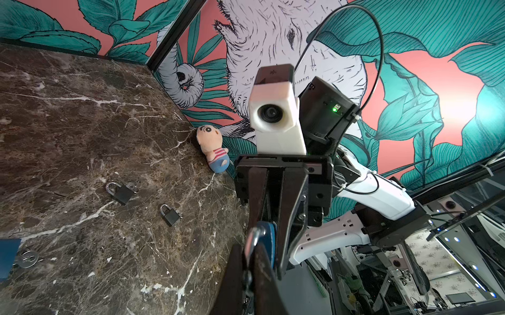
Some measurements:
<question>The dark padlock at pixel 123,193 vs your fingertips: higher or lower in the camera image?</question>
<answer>In the camera image, the dark padlock at pixel 123,193 appears higher than the fingertips.</answer>
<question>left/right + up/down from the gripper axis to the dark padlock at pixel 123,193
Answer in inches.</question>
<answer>The gripper should go 10.0 in left and 6.0 in down.</answer>
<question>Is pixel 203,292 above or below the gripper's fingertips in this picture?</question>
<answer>In the picture, pixel 203,292 is below the gripper's fingertips.</answer>
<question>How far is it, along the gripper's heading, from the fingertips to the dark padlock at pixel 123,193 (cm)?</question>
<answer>That'd be 23.8 cm.</answer>
